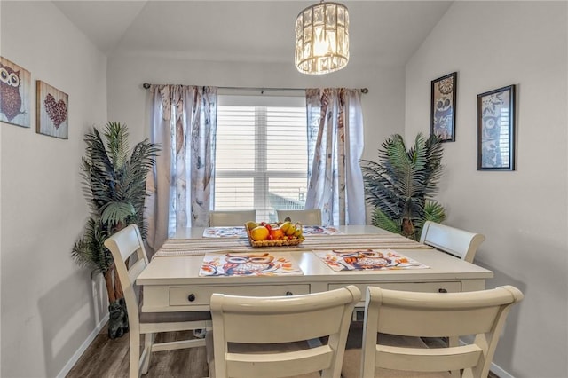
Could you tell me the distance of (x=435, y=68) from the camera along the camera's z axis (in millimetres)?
2859

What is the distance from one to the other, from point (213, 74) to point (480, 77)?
2.15 m

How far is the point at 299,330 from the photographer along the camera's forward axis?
36.3 inches

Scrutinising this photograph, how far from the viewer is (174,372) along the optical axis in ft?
6.89

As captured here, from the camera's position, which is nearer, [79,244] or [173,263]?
[173,263]

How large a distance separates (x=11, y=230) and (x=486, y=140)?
278 cm

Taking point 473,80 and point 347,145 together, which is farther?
point 347,145

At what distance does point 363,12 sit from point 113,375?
10.2 ft

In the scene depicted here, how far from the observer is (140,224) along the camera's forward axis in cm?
277

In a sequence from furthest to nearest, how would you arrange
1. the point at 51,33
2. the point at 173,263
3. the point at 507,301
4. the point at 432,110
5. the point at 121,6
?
the point at 432,110, the point at 121,6, the point at 51,33, the point at 173,263, the point at 507,301

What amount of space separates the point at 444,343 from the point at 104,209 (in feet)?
7.43

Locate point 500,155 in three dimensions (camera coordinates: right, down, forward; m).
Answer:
(1.37, -0.21, 2.17)

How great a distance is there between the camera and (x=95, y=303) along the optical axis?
2617 mm

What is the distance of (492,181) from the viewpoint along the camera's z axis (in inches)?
88.7

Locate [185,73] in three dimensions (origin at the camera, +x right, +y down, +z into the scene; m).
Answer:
(-0.88, -1.04, 3.08)

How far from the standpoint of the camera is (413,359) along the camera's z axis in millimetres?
961

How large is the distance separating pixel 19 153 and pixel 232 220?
4.42 ft

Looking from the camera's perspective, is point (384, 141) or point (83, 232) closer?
point (83, 232)

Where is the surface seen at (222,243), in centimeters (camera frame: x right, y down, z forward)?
(-34, 30, 187)

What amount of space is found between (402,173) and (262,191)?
1285 mm

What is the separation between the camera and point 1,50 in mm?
1567

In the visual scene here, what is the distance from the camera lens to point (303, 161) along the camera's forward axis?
130 inches

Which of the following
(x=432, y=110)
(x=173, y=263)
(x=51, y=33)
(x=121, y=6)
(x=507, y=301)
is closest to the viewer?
(x=507, y=301)
